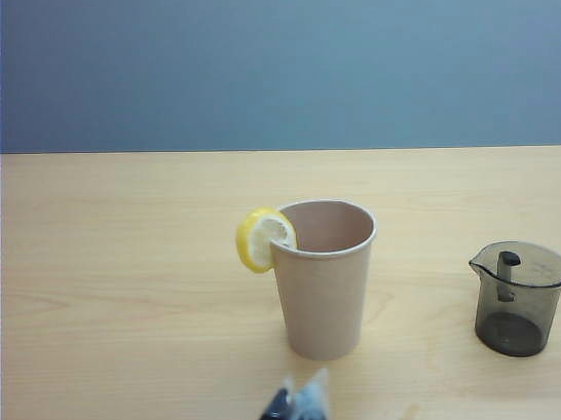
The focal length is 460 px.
A string stretched from the cup located at (323, 272) to the lemon slice located at (265, 226) would measure 4.6 cm.
The cup located at (323, 272) is roughly 5.9 cm across.
By my estimate, the cup located at (323, 272) is 27.8 cm from the camera.
The distance from the camera to the lemon slice is 28.6 cm.
